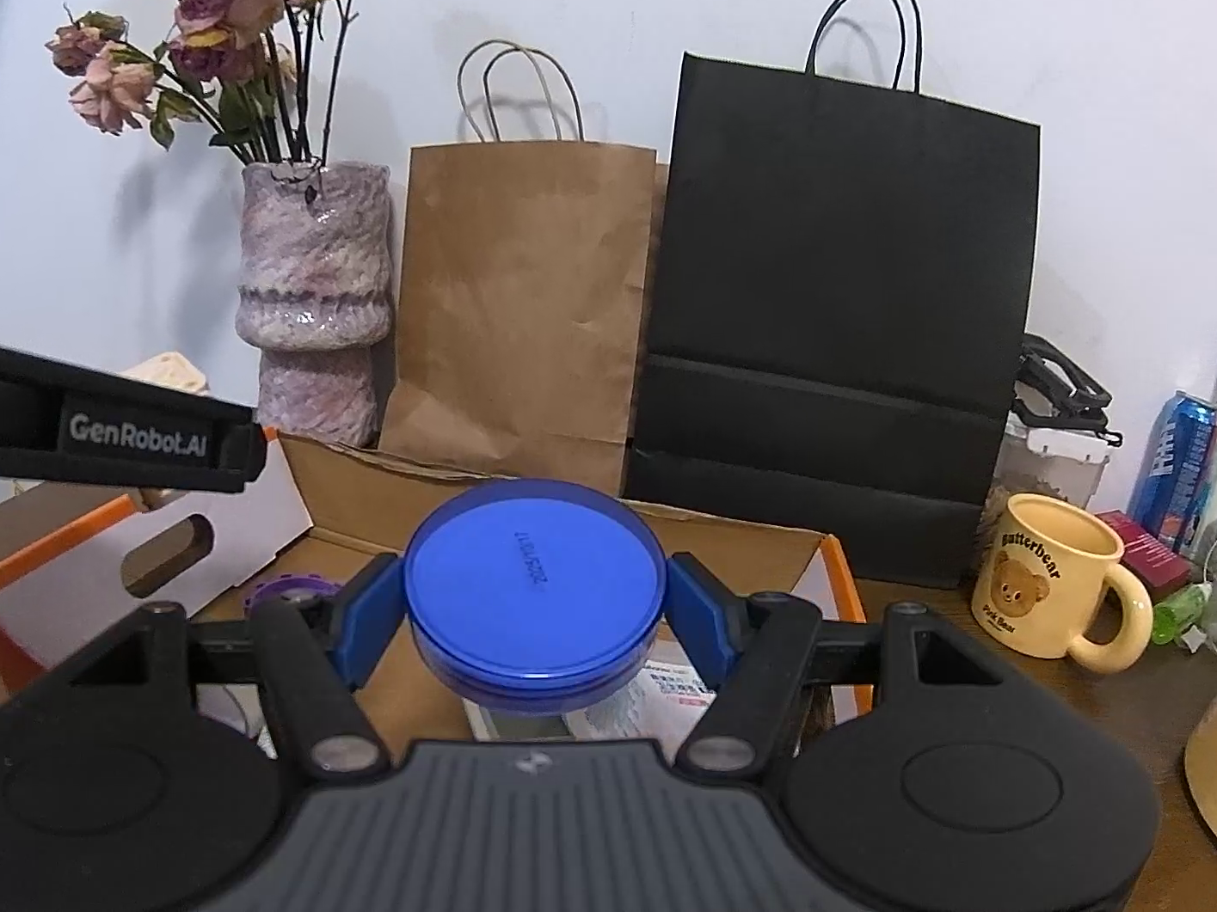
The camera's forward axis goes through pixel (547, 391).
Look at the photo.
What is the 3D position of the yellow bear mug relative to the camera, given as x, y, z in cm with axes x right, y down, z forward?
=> (31.1, 10.4, 28.3)
